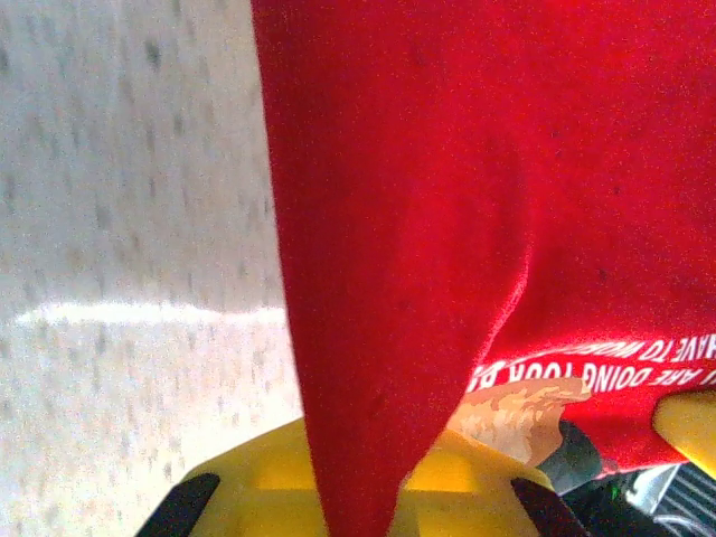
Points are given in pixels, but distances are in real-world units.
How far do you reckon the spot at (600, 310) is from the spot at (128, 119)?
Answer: about 144 millimetres
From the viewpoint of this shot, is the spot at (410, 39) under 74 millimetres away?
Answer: nope
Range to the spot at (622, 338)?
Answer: about 139 millimetres
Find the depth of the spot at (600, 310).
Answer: about 138 millimetres
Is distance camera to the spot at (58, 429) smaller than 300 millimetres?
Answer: yep
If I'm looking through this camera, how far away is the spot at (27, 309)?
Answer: about 103 millimetres
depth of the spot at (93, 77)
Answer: about 93 millimetres
